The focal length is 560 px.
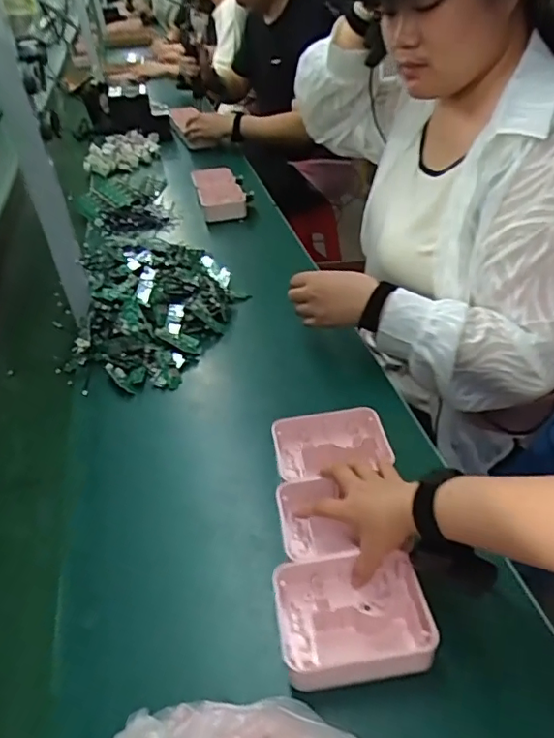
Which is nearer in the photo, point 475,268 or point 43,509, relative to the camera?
point 43,509

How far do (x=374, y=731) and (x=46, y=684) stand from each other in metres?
0.314

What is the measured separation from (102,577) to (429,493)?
360 mm

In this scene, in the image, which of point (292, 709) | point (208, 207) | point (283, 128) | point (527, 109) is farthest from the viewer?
point (283, 128)

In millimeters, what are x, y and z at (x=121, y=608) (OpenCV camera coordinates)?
(-162, 249, 585)

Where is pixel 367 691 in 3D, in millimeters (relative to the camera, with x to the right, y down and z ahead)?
(77, 272, 476)

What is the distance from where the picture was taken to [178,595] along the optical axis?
0.590 metres

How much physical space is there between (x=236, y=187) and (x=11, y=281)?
534 mm

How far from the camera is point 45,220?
842 millimetres

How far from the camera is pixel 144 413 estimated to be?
776mm

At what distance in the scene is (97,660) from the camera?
559 mm

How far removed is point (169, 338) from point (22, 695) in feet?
1.620

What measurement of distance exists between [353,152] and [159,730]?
3.023ft

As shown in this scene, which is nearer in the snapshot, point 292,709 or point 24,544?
point 292,709

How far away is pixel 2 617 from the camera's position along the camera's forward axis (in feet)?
1.857

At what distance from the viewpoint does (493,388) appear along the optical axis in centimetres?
74.7

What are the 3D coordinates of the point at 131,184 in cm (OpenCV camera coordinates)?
(-36.8, -46.5, 142.0)

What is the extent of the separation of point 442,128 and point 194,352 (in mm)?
502

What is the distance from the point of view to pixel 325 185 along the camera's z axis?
6.088ft

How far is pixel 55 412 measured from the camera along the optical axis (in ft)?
2.591

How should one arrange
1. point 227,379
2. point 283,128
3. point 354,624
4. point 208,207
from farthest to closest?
1. point 283,128
2. point 208,207
3. point 227,379
4. point 354,624

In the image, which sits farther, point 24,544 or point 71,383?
point 71,383

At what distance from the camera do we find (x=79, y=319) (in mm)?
935
